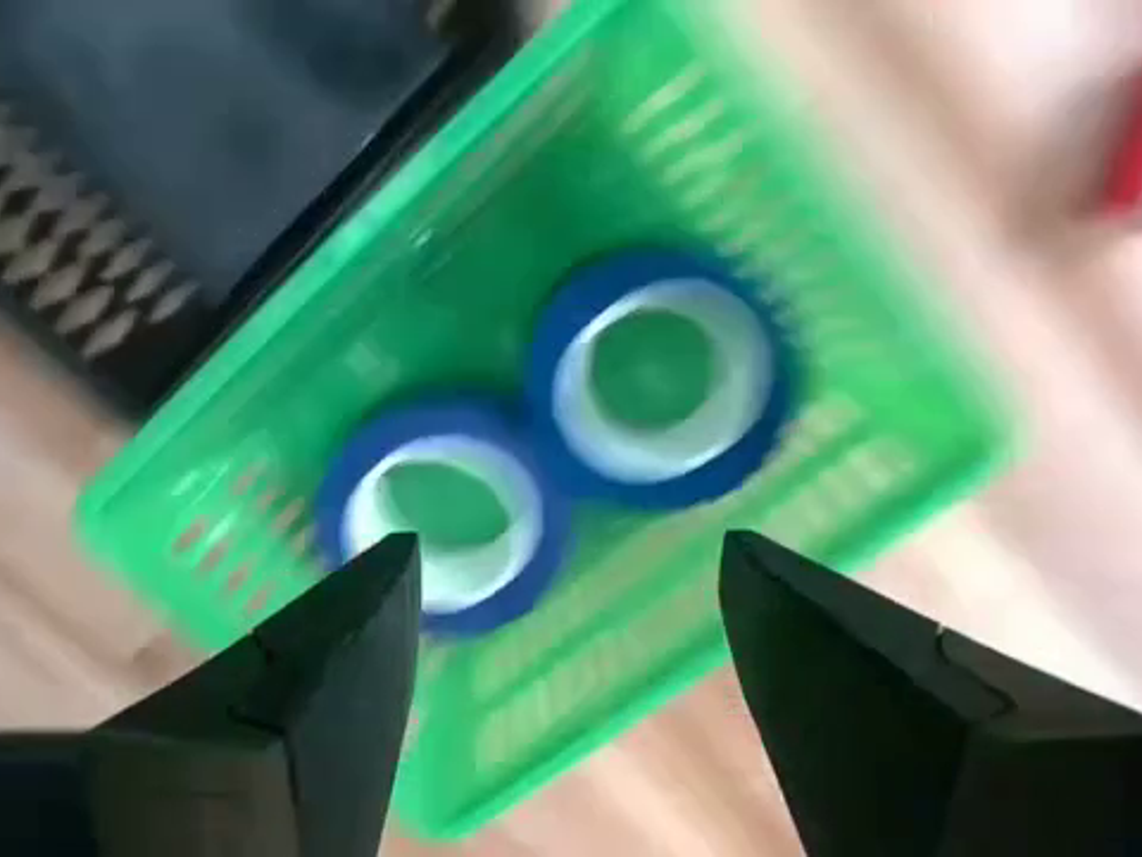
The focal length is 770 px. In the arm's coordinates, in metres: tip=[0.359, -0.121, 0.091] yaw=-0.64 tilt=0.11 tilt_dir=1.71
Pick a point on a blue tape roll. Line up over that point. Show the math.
Blue tape roll: pixel (641, 277)
Where the gripper would land: (577, 429)
Gap right in the picture ≈ 0.013 m
Gap up in the picture ≈ 0.035 m
Picture right, in the arm's axes = (cos(yaw), sin(yaw)) = (cos(-0.64), sin(-0.64)) = (0.802, -0.597)
Picture up, in the arm's axes = (-sin(yaw), cos(yaw)) = (0.597, 0.802)
Move = gap right × picture right + gap up × picture up = 0.013 × (0.802, -0.597) + 0.035 × (0.597, 0.802) = (0.031, 0.020) m
Goal = tip + move = (0.359, -0.121) + (0.031, 0.020) = (0.390, -0.101) m
Length of the move = √(0.031² + 0.020²) = 0.037 m
Lined up before moving (within 0.02 m)? 0.037 ≥ 0.02, so no
